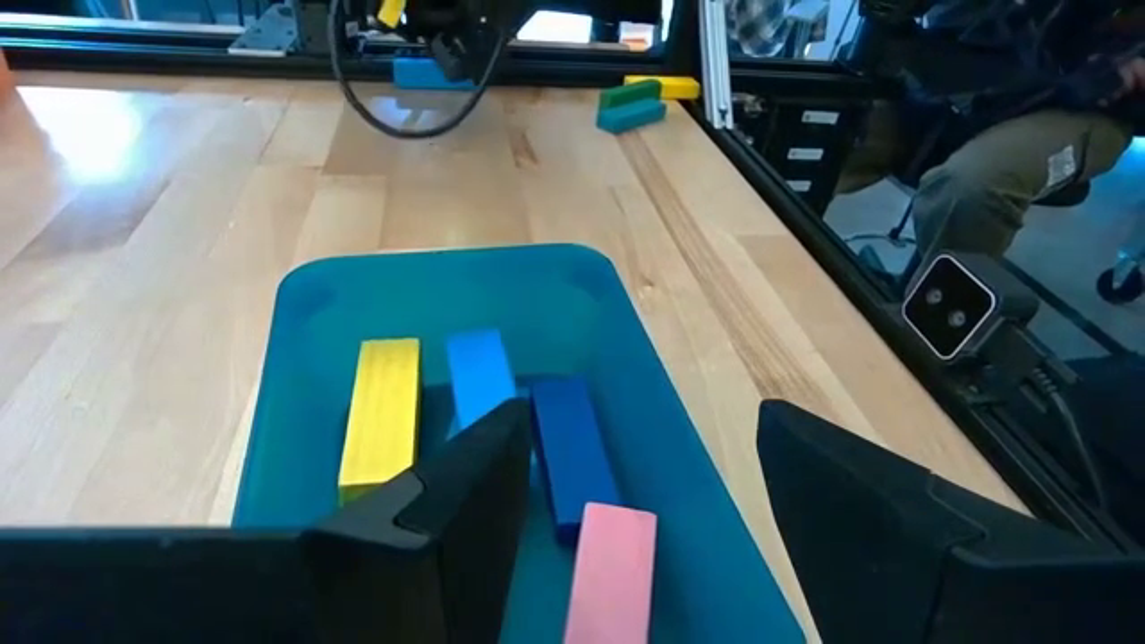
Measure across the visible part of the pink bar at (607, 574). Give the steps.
Real size: about 2.4 cm
Edges: (574, 572), (652, 578)
Size in pixels = sqrt((652 - 574)^2 + (578 - 572)^2) = 78 px
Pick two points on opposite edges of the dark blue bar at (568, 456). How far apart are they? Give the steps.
Real size: about 2.5 cm
Edges: (543, 464), (603, 447)
Size in pixels = sqrt((603 - 543)^2 + (464 - 447)^2) = 62 px
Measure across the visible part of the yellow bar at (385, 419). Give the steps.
Real size: about 2.3 cm
Edges: (349, 414), (417, 424)
Size in pixels = sqrt((417 - 349)^2 + (424 - 414)^2) = 69 px
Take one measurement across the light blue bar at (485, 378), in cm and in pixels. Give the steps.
Real size: about 2.4 cm
Edges: (450, 381), (513, 376)
Size in pixels = sqrt((513 - 450)^2 + (381 - 376)^2) = 63 px
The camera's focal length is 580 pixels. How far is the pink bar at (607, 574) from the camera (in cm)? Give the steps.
Depth = focal length * real size / size in pixels = 580 * 2.4 / 78 = 17.8 cm
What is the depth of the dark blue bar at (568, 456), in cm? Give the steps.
Depth = focal length * real size / size in pixels = 580 * 2.5 / 62 = 23.4 cm
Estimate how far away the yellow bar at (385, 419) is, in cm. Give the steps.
Depth = focal length * real size / size in pixels = 580 * 2.3 / 69 = 19.3 cm
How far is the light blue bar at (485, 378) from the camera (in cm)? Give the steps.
Depth = focal length * real size / size in pixels = 580 * 2.4 / 63 = 22.1 cm
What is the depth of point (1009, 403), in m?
0.276
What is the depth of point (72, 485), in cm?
21.4
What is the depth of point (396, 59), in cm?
54.7
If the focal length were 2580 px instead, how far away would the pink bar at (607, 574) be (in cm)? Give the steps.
Depth = focal length * real size / size in pixels = 2580 * 2.4 / 78 = 79.4 cm
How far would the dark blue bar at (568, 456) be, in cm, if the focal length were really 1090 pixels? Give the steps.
Depth = focal length * real size / size in pixels = 1090 * 2.5 / 62 = 44.0 cm
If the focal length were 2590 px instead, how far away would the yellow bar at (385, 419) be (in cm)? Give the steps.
Depth = focal length * real size / size in pixels = 2590 * 2.3 / 69 = 86.3 cm
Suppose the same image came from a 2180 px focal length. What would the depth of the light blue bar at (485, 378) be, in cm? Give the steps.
Depth = focal length * real size / size in pixels = 2180 * 2.4 / 63 = 83.0 cm
